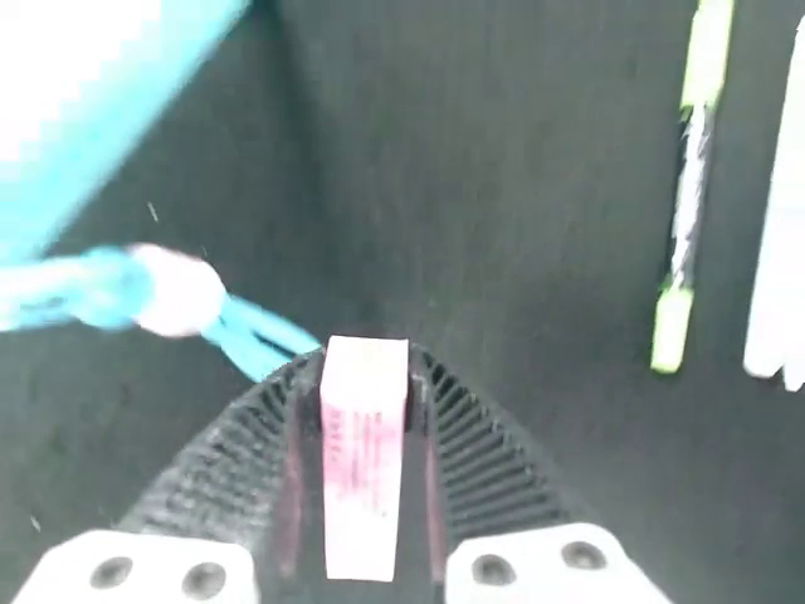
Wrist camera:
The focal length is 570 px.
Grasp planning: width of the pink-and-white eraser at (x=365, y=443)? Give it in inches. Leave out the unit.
0.7
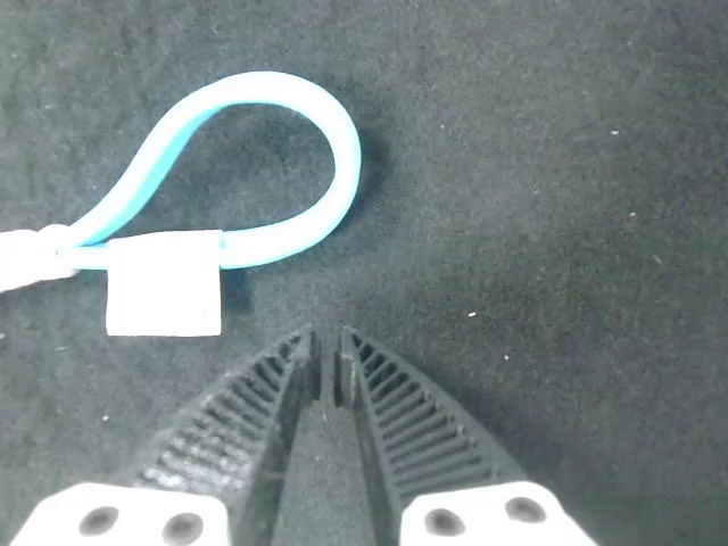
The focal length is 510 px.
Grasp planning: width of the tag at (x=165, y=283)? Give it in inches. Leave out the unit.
1.2
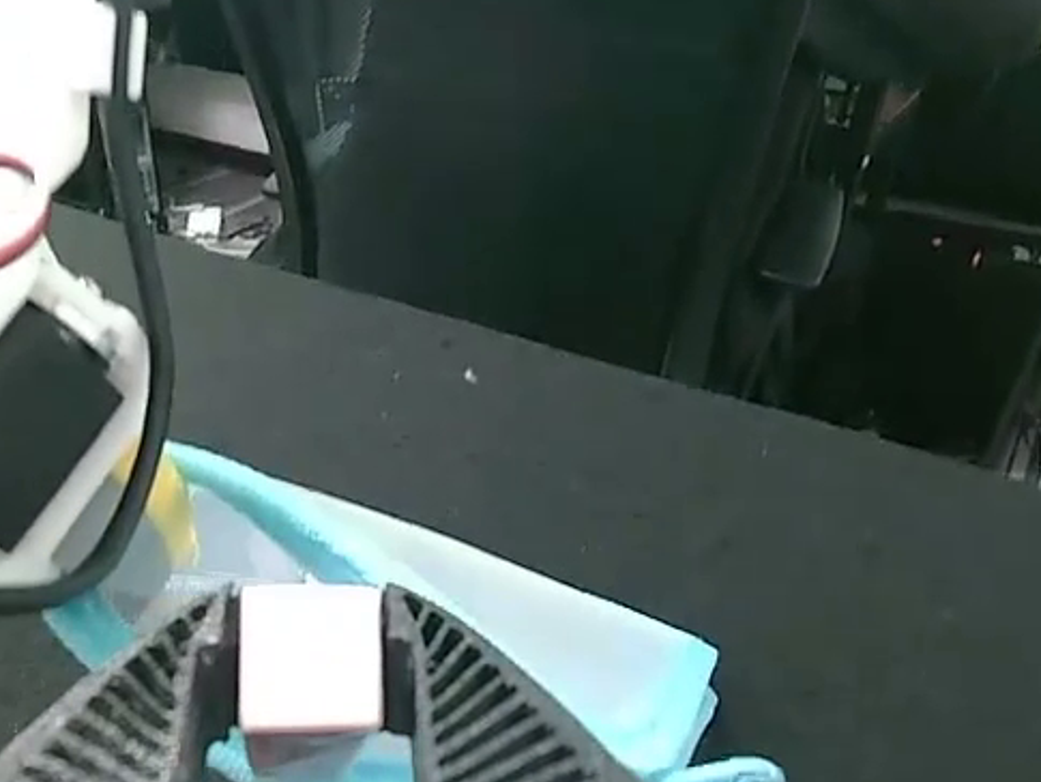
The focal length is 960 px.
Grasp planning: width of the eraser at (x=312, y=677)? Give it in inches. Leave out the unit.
0.7
